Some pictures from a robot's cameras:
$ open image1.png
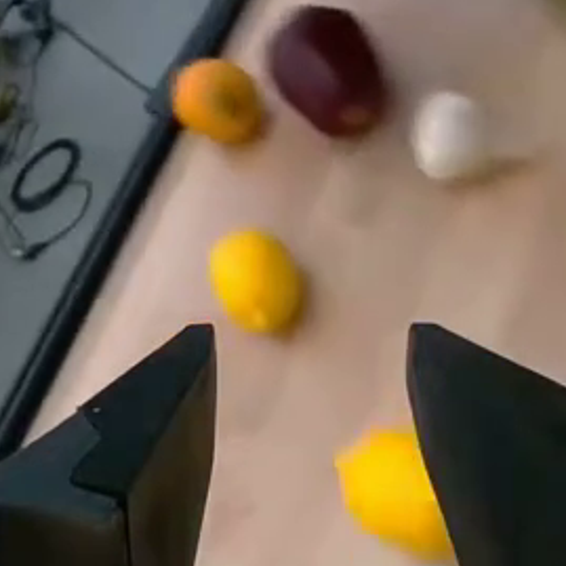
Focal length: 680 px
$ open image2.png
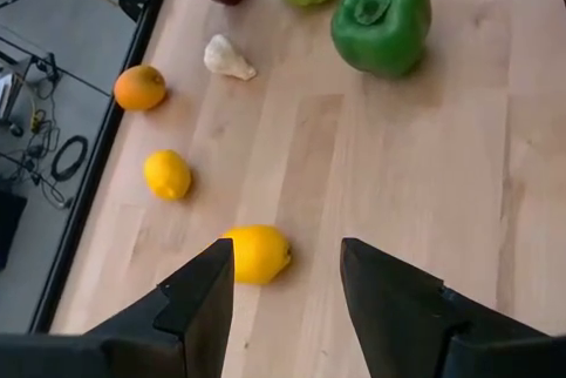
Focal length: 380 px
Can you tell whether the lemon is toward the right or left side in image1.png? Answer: Right.
